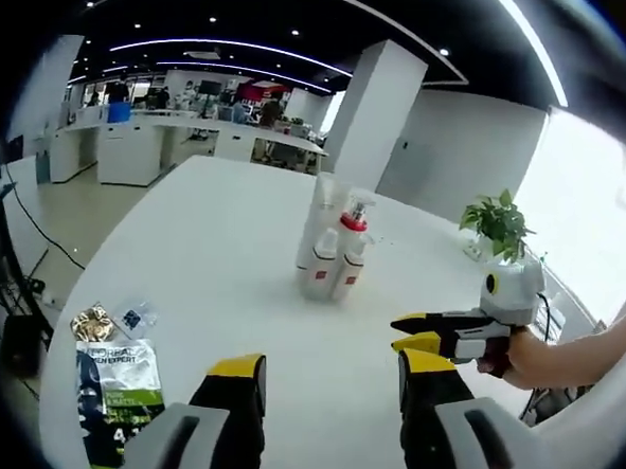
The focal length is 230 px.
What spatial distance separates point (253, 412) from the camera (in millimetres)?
61

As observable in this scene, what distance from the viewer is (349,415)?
0.605 ft

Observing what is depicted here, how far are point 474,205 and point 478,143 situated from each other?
1973 mm

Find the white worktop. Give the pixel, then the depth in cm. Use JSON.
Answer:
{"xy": [224, 250], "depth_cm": 38.1}

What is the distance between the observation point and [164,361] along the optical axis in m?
0.174

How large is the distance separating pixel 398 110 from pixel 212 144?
3.878 meters

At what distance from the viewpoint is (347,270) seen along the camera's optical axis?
12.49 inches

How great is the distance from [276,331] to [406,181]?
134.15 inches

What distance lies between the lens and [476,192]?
2107 mm

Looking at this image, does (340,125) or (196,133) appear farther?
(196,133)

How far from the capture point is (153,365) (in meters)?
0.163

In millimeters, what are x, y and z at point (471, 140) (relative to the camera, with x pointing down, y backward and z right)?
(-1271, -2150, 1991)

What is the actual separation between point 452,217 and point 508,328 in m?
2.733

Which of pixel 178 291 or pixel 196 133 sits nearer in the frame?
pixel 178 291

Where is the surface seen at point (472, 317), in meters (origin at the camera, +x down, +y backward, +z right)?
(0.098, -0.210, 0.196)

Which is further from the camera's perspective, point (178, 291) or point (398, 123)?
point (398, 123)

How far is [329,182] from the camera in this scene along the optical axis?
297mm

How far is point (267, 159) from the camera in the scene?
128.65 inches
